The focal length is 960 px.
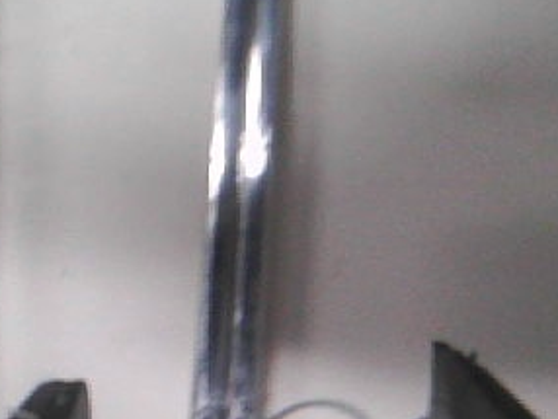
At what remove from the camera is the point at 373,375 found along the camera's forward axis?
0.549 ft

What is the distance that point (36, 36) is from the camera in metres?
0.155

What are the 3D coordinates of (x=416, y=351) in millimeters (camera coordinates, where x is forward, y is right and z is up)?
(166, 23, -24)

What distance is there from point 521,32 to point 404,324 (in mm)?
52

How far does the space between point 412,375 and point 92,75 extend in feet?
0.244

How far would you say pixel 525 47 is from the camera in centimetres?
14.9

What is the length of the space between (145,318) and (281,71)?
50 millimetres

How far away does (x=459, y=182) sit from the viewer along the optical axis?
0.157 metres

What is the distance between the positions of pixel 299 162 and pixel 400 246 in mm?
22

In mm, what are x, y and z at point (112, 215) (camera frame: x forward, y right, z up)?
(163, -28, -1)

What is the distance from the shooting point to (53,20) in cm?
15.4

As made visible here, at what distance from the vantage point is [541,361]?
6.46 inches

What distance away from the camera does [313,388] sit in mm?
169

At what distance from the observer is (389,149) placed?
0.512 feet

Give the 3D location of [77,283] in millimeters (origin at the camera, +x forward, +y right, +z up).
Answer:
(167, -35, -13)

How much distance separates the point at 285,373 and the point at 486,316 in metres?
0.036

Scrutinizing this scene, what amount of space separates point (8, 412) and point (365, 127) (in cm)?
8.3

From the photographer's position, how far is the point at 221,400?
169 millimetres
